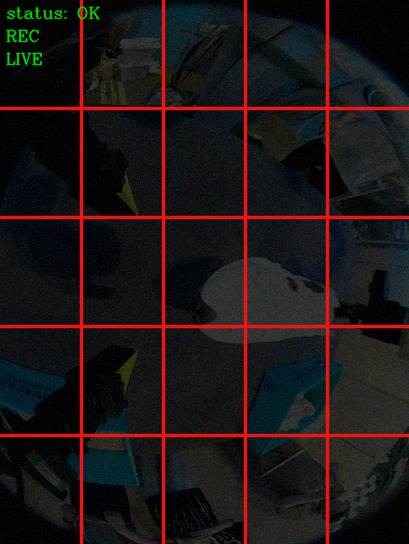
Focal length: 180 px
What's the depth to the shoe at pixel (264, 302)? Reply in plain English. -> From the lens, the shoe at pixel (264, 302) is about 19.0 cm away.
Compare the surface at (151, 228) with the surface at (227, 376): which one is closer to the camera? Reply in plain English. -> Between the surface at (151, 228) and the surface at (227, 376), the one that comes first in depth is the surface at (151, 228).
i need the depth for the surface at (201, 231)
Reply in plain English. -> The distance from the camera to the surface at (201, 231) is 35.2 cm.
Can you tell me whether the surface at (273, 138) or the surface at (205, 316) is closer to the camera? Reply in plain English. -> Of the surface at (273, 138) and the surface at (205, 316), the lower depth value goes to the surface at (205, 316).
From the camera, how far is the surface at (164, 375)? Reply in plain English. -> The surface at (164, 375) lies at roughly 35.8 cm from the camera.
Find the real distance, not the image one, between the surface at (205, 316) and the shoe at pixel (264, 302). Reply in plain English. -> From the surface at (205, 316) to the shoe at pixel (264, 302) it is 6.8 cm.
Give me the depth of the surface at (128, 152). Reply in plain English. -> The surface at (128, 152) is at a depth of 27.2 cm.
